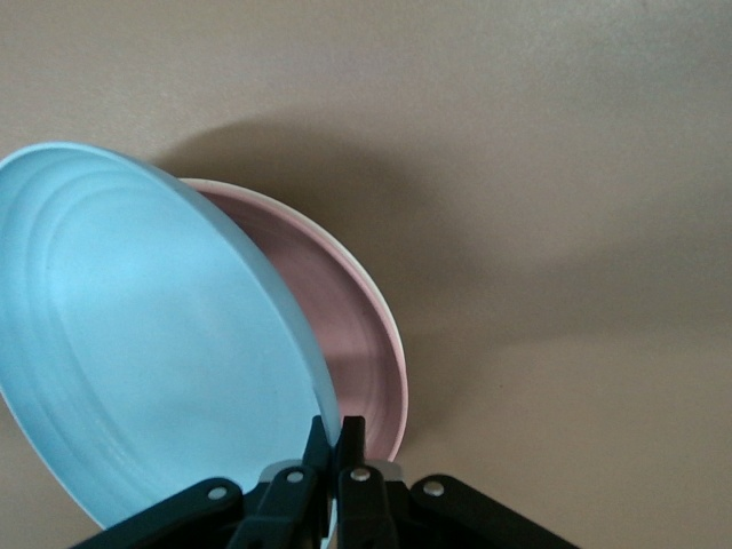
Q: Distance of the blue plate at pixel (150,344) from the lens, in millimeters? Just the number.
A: 189
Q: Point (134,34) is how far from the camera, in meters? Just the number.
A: 0.197
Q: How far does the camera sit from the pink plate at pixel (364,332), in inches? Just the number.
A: 8.7
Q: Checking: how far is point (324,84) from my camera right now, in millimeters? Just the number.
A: 194
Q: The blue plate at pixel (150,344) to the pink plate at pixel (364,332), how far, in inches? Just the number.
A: 3.8
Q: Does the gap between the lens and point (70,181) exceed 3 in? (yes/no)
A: yes
